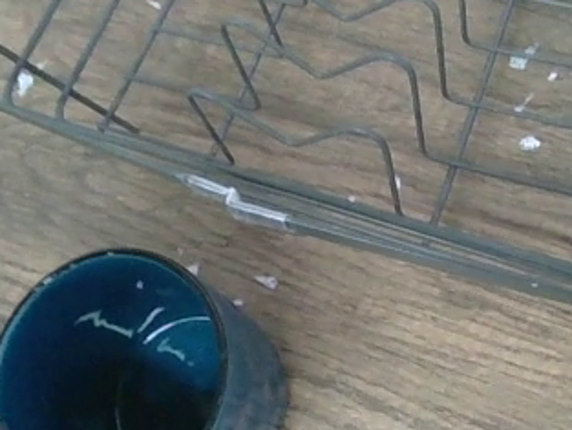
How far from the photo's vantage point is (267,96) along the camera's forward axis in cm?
36.8

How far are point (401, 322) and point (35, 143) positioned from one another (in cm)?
22.5

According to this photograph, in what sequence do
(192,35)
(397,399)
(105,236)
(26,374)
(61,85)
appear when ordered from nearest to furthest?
(26,374) → (397,399) → (61,85) → (105,236) → (192,35)

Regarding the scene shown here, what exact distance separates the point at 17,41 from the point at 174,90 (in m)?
0.12

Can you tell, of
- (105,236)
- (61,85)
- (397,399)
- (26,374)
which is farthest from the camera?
(105,236)

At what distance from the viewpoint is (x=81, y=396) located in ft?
0.97

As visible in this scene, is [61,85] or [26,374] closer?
[26,374]

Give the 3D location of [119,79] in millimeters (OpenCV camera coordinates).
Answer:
(-91, -75, 398)

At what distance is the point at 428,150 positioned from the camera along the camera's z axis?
0.33 m

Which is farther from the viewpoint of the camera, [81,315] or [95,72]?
[95,72]

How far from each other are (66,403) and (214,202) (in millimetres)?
117

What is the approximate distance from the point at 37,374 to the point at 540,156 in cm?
22.9

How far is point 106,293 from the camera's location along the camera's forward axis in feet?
0.92

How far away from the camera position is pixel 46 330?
0.897 feet

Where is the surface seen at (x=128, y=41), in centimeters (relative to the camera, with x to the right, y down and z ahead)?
(-8.8, -9.8, 40.6)

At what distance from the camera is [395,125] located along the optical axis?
0.34 m

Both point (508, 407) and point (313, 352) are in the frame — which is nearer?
point (508, 407)

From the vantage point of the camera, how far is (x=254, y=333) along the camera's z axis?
0.938ft

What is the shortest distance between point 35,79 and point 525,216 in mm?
282

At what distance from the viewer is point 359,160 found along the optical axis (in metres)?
0.34

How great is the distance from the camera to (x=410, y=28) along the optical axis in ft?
1.18

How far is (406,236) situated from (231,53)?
0.13 m

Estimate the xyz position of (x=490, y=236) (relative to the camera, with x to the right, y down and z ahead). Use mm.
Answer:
(90, 10, 310)
